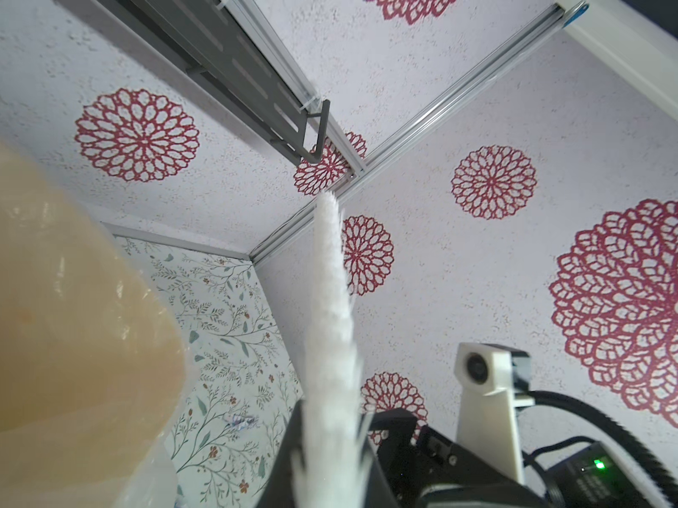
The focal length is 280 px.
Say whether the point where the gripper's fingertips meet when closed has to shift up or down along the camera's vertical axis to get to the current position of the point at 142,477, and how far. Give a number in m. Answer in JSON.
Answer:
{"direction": "down", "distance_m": 0.052}

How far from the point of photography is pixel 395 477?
0.236 metres

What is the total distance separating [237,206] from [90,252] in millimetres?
530

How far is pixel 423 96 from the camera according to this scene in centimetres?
66.6

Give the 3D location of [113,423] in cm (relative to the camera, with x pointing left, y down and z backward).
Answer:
(12.1, 8.6, -14.7)

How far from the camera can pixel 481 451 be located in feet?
0.704

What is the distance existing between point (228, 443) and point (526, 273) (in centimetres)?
65.2

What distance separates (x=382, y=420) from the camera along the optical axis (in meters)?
0.230

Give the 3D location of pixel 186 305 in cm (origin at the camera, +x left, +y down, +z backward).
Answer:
(30.6, 9.6, -55.4)

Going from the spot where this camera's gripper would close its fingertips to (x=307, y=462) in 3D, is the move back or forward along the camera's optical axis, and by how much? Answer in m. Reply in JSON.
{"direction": "back", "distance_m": 0.033}

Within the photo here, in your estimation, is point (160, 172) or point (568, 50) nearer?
point (160, 172)

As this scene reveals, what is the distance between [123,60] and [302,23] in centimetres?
24.2

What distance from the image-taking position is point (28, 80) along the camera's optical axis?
1.030 feet

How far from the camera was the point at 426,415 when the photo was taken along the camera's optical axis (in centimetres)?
67.1

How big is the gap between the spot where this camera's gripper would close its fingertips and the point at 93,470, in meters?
0.117

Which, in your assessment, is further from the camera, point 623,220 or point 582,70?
point 582,70

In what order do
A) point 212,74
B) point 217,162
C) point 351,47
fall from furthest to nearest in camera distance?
1. point 217,162
2. point 351,47
3. point 212,74

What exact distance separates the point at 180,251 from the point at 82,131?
279mm

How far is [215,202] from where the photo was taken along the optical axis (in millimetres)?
640

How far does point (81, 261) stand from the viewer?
179 mm

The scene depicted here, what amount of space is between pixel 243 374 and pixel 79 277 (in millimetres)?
461

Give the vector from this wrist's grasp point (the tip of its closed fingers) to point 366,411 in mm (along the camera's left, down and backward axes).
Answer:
(-72, 324, -634)

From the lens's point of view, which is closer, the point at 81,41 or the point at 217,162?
the point at 81,41

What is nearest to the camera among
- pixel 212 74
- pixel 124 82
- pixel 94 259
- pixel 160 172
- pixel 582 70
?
pixel 94 259

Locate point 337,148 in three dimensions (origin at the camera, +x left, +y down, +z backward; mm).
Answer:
(9, -241, -698)

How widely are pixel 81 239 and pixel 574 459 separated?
392mm

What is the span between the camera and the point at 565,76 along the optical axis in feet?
2.045
